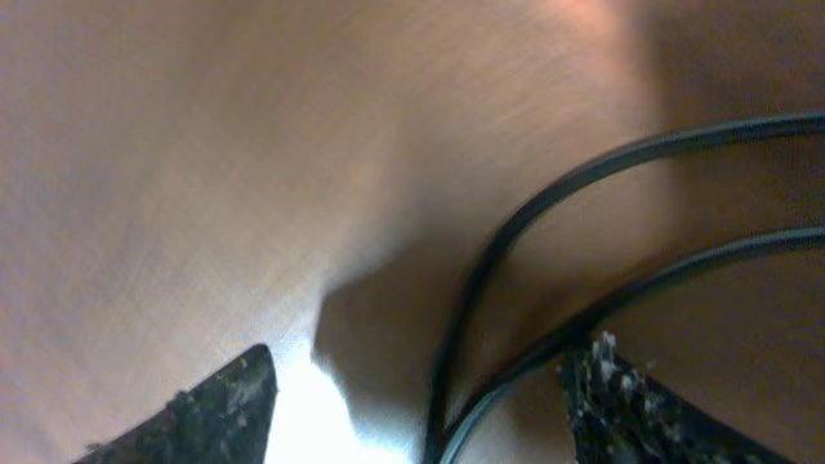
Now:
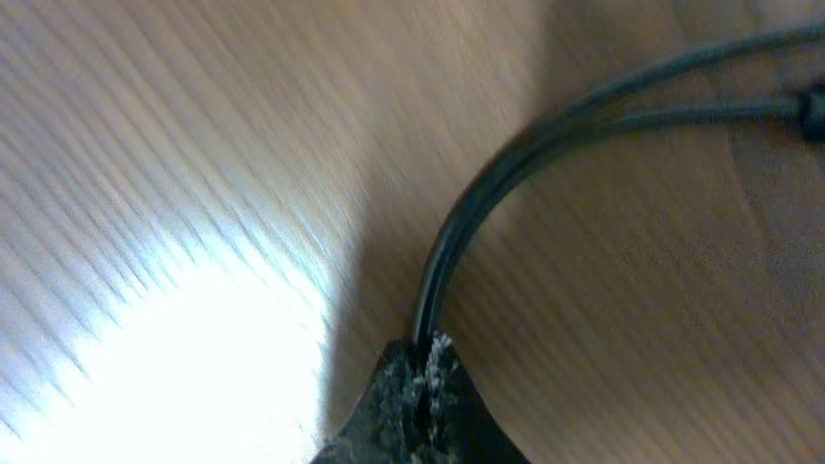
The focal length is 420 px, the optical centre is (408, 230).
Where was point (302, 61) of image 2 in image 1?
[282, 89]
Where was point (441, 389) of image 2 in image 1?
on the gripper
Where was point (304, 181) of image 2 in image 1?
[295, 181]
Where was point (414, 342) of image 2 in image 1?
on the gripper
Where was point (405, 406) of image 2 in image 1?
on the gripper
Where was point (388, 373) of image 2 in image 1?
on the gripper
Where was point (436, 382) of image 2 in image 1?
on the gripper
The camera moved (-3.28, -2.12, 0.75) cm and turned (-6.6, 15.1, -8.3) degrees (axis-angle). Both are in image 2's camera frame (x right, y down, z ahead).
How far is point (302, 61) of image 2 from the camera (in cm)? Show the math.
In image 1: (282, 89)
Lens distortion: small
Without the rotation = (282, 89) rotated by (6.6, -15.1, 8.3) degrees = (168, -18)
Shift in x = 168 - 302 = -134 px
Pixels from centre = 168 - 408 = -240 px
Depth = (focal length * move right - pixels from centre * move ahead) / shift = (420 * (-3.28) - (-240) * 0.75) / (-134) = (-1377.6 - (-180)) / (-134) = -1197.6 / (-134) = 8.9 cm
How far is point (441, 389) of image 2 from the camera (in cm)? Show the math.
In image 1: it moves with the camera, so can't triangulate
Estimated depth ≈ 7.0 cm
